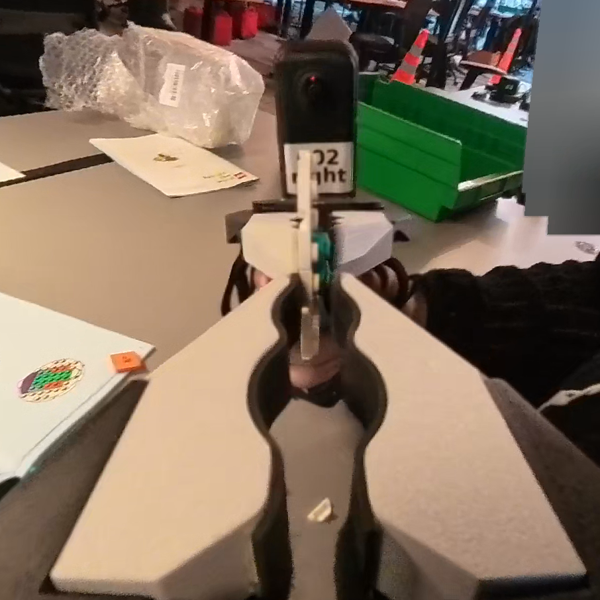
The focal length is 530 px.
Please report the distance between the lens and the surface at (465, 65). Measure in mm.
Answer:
Approximately 3582 millimeters
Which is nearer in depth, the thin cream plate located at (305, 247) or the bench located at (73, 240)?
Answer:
The thin cream plate
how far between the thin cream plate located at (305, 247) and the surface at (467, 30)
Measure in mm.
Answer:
Approximately 5261 millimeters
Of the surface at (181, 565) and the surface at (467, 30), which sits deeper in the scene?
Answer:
The surface at (467, 30)
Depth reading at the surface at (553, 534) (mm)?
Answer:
Approximately 66 millimeters
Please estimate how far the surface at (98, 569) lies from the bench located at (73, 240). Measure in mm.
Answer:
Approximately 456 millimeters
